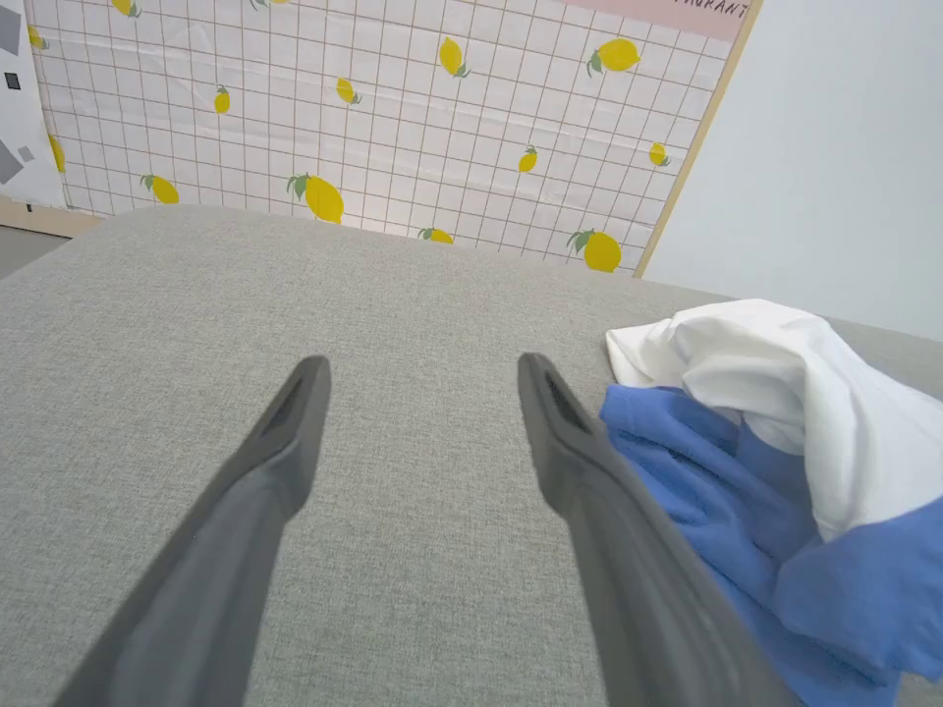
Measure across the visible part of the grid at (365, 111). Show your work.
True size ≈ 124.3 cm
Endpoints: (39, 75), (688, 148)
Size in the image = √((688 − 39)² + (148 − 75)²) = 653 px
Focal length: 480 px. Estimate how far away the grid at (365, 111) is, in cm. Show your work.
Distance from the camera = focal length × true size ÷ size in the image = 480 × 124.3 ÷ 653 = 91.4 cm
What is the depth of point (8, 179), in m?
1.022
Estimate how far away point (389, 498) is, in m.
0.221
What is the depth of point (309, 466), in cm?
8.9
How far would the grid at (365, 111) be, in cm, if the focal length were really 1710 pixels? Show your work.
Distance from the camera = focal length × true size ÷ size in the image = 1710 × 124.3 ÷ 653 = 325.5 cm
